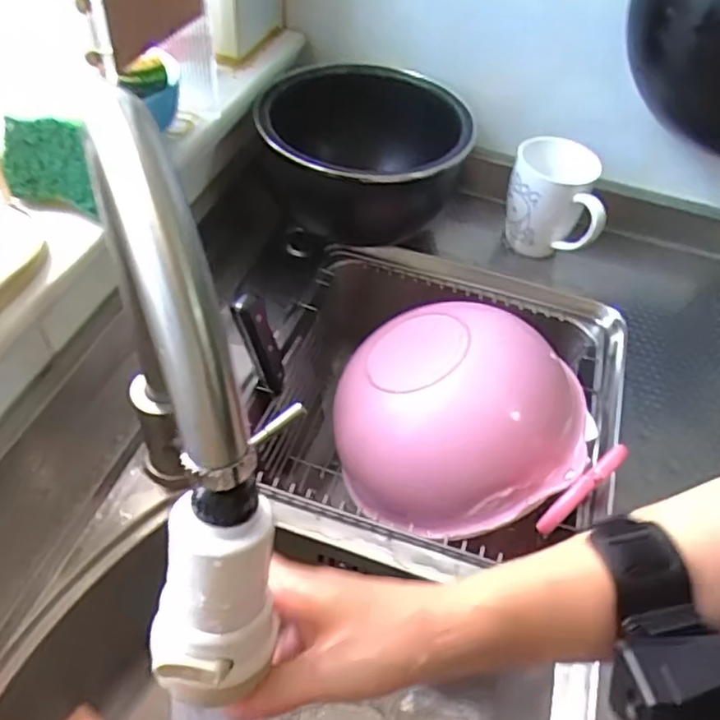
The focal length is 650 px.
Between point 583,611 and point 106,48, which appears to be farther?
point 106,48

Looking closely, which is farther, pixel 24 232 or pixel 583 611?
pixel 24 232

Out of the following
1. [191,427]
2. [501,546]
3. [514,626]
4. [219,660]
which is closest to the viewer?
[191,427]

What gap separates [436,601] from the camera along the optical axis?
297mm

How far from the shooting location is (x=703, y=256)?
0.761 metres

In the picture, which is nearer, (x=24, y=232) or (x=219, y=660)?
(x=219, y=660)

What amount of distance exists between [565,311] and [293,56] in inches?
16.25

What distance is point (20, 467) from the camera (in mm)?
678

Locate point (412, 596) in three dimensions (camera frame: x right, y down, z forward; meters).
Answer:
(0.024, 0.109, 0.300)

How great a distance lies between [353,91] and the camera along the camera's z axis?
0.721 m

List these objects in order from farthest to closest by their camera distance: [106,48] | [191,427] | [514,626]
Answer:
[106,48] > [514,626] > [191,427]

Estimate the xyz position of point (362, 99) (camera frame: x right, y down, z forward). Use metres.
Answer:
(0.002, -0.291, 0.726)

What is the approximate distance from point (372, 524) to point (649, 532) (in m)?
0.262

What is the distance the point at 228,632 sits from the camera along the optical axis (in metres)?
0.261

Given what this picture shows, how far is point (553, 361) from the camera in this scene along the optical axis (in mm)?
638

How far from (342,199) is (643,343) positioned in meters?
0.337

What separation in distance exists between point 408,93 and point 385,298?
23.4 cm

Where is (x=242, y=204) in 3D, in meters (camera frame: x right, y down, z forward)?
(-0.135, -0.178, 0.745)

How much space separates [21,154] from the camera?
0.486 m

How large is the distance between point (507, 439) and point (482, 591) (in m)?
0.285

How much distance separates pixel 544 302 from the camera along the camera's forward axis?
0.709 m

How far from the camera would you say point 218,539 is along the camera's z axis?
0.243m

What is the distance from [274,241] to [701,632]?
0.568 metres
